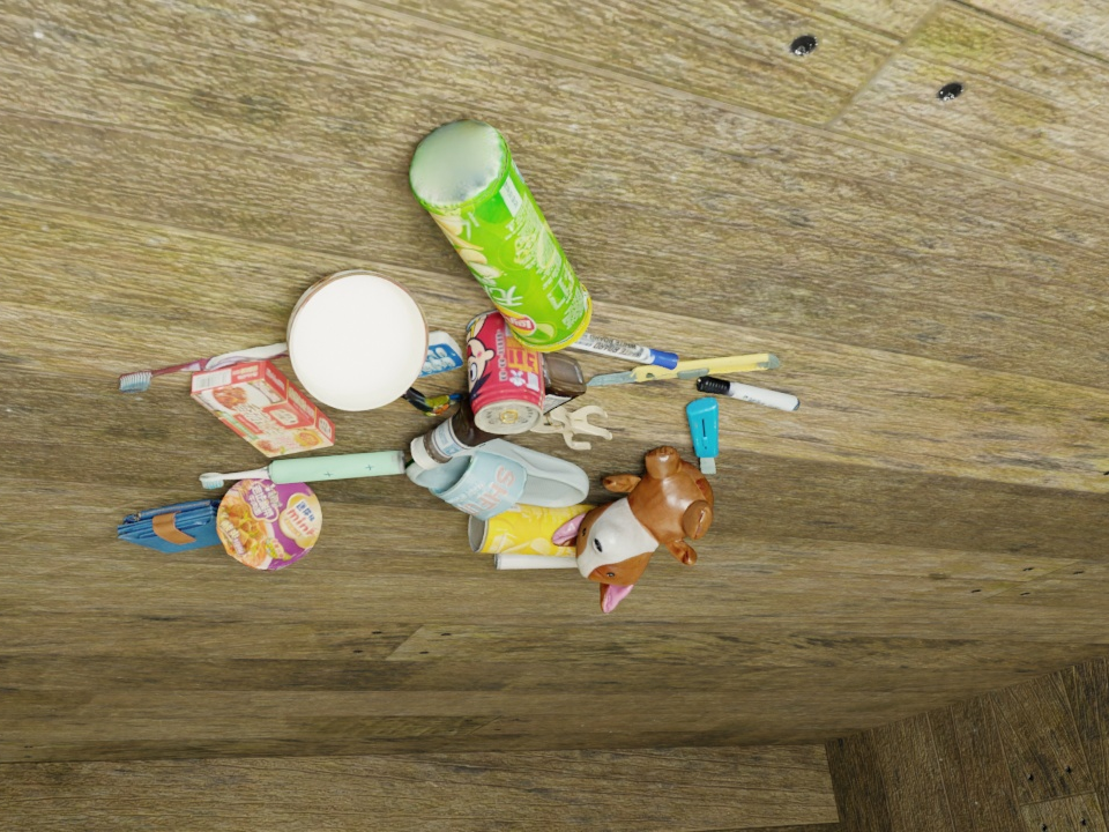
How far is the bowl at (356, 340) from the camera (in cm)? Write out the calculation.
Edge pixels: (356, 269), (356, 411)
Physical span parallel to the image plane ≈ 11.5 cm
Span in pixels = 411 - 269 = 142 px
Focal length ≈ 1060 px
Depth = focal length × physical span / span in pixels = 1060 × 11.5 / 142 = 85.8 cm
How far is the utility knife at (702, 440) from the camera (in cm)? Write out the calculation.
Edge pixels: (703, 397), (703, 474)
Physical span parallel to the image plane ≈ 8.7 cm
Span in pixels = 474 - 397 = 77 px
Depth = focal length × physical span / span in pixels = 1060 × 8.7 / 77 = 119.8 cm
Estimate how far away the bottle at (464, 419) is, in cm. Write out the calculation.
Edge pixels: (409, 452), (581, 367)
Physical span parallel to the image plane ≈ 18.7 cm
Span in pixels = √((581 - 409)² + (452 - 367)²) = 192 px
Depth = focal length × physical span / span in pixels = 1060 × 18.7 / 192 = 103.2 cm
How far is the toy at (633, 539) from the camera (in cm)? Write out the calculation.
Edge pixels: (575, 563), (709, 484)
Physical span parallel to the image plane ≈ 18.3 cm
Span in pixels = √((709 - 575)² + (563 - 484)²) = 156 px
Depth = focal length × physical span / span in pixels = 1060 × 18.3 / 156 = 124.3 cm
